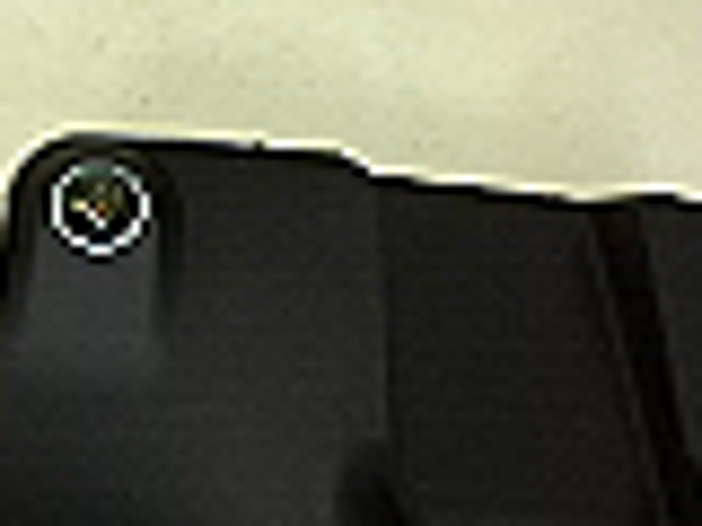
dist the point at 653,258 to the point at 214,30 in cm? No need to be exact. Don't use digits.
Forty-nine centimetres.

Say which is nearer to the lens: the point at 223,284 or the point at 267,83.
The point at 223,284.

What depth would a depth sensor at the camera report for the point at 136,48 in cm? No need to be exact. Don't use digits.
Seventy-eight centimetres.

how far away is the point at 346,521 from the camera in this shot
In cm, please. No need to be exact. Don't use digits.
Forty-two centimetres.

Guess how far the point at 653,258 is from the lens. In cm, please. No need to be exact. Don't use digits.
Fifty-five centimetres.

How far is the point at 109,188 from where the picture was taken in cm? No need to be exact. Don't use digits.
Forty-four centimetres.

Let me know the depth of the point at 214,30. In cm, please. No need to be exact. Don't use digits.
Eighty-one centimetres.

Measure how far the point at 136,48 and the point at 223,284 are from each other. In cm, please. No need to be exact. Don't use digits.
Forty-two centimetres.

